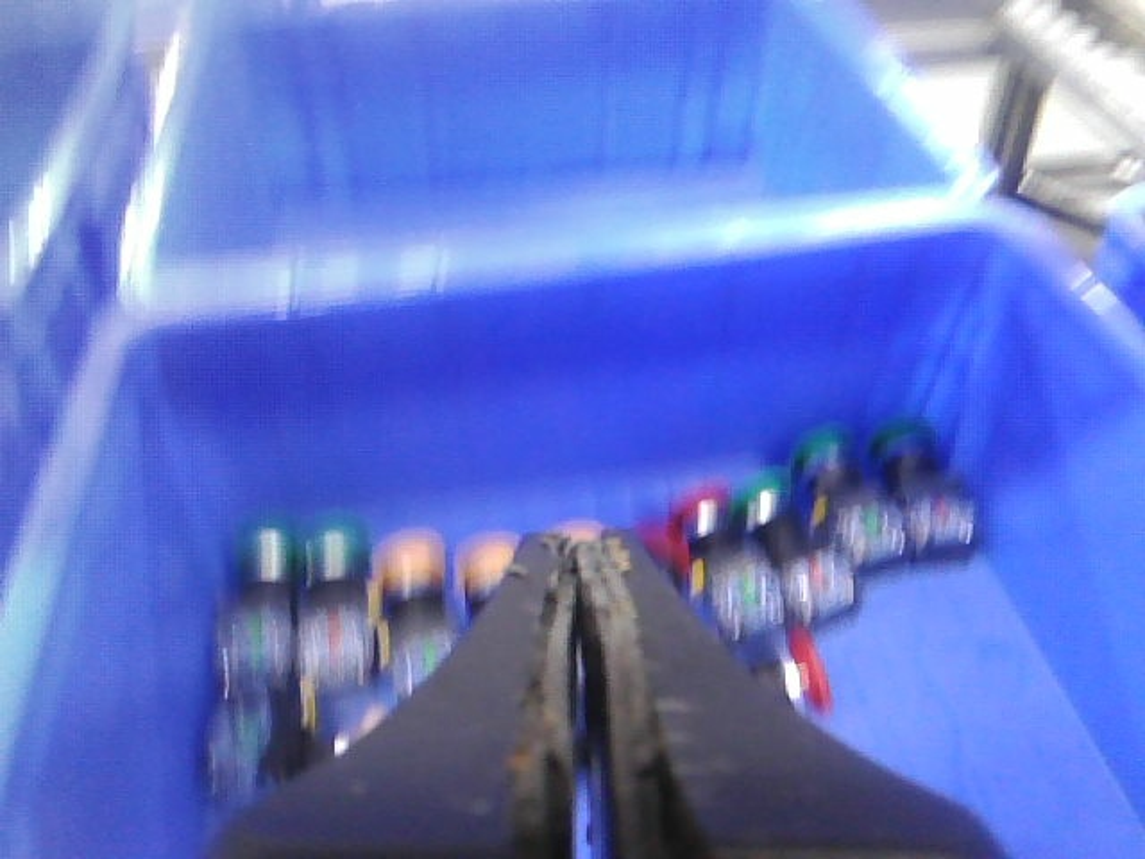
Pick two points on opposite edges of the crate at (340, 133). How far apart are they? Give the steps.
Real size ≈ 43.8 cm
Edges: (158, 153), (977, 153)
Size in the image = 977 - 158 = 819 px
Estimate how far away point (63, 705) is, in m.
0.282
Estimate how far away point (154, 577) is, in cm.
36.6
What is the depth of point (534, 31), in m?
0.651
